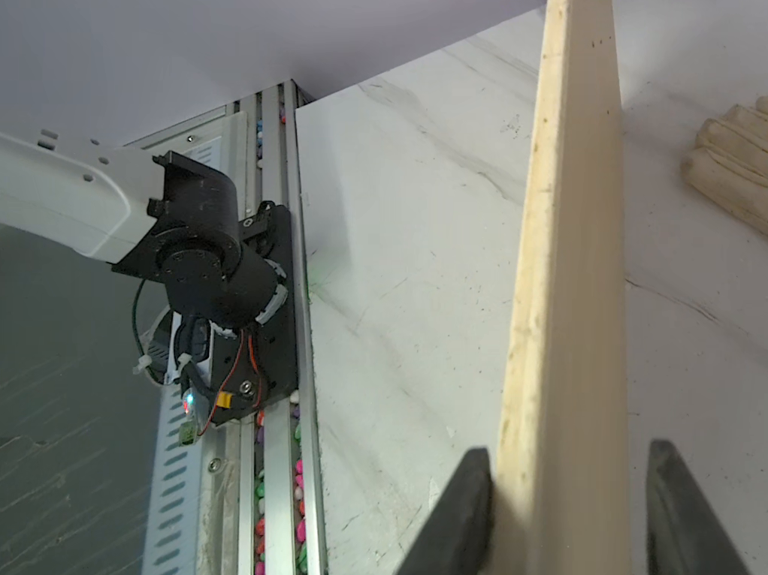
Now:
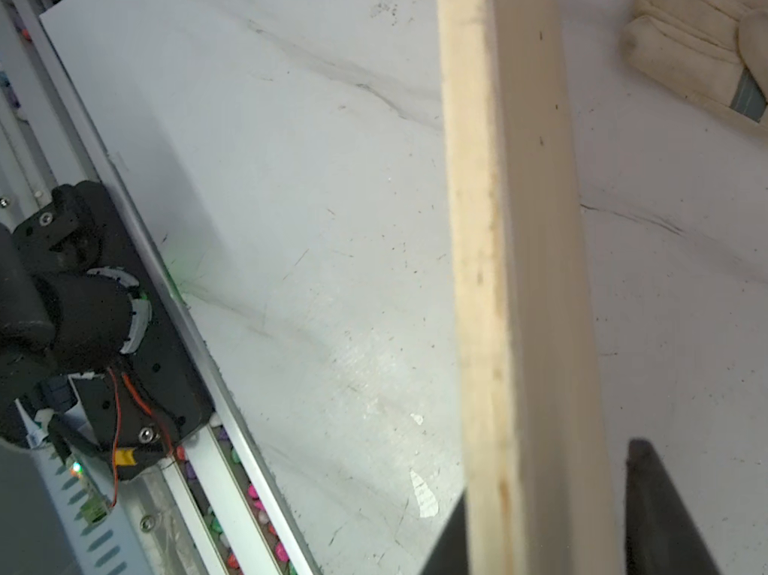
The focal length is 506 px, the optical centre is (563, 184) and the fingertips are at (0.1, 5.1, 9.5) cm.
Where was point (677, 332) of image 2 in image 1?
[700, 407]
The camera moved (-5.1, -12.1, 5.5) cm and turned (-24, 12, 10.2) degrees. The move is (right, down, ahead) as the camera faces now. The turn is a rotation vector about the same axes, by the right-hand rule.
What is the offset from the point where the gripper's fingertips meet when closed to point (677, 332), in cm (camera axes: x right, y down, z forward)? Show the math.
Same point in image 1: (700, 407)
Lens distortion: small
With the camera's turn undone = (700, 407) rotated by (24, -12, -10.2) degrees = (599, 164)
Shift in y = 164 - 332 = -168 px
Pixels from centre = 164 - 184 = -20 px
Depth = (focal length × move down - pixels from centre × move ahead) / shift = (506 × (-12.1) - (-20) × 5.5) / (-168) = (-6122.6 - (-110)) / (-168) = -6012.6 / (-168) = 35.8 cm
Right of the camera ≈ 8.1 cm
Down from the camera ≈ 9.8 cm
From the fingertips = (right, down, depth) - fingertips = (8.1, 9.8, 35.8) - (0.1, 5.1, 9.5) = (8.0, 4.7, 26.3) cm
Between the fingers? no
